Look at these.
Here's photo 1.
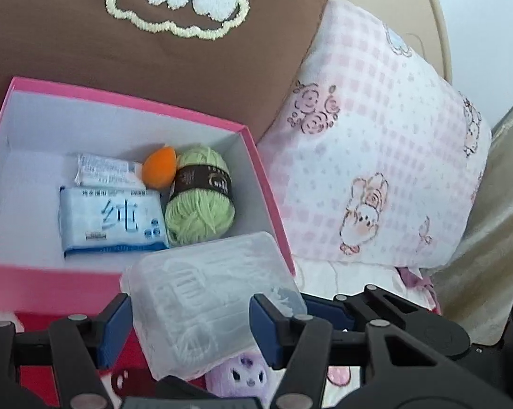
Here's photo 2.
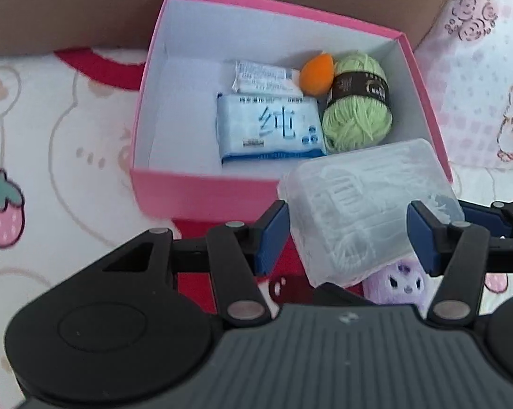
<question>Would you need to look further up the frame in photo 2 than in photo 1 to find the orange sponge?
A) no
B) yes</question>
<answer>B) yes</answer>
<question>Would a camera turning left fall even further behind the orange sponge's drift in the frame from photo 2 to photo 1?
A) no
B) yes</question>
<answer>A) no</answer>
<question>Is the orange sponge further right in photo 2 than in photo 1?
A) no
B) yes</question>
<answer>B) yes</answer>
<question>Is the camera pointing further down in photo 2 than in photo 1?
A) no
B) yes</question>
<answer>B) yes</answer>
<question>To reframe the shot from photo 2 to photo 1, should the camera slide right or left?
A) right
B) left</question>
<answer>A) right</answer>
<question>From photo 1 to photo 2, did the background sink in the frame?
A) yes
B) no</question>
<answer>B) no</answer>
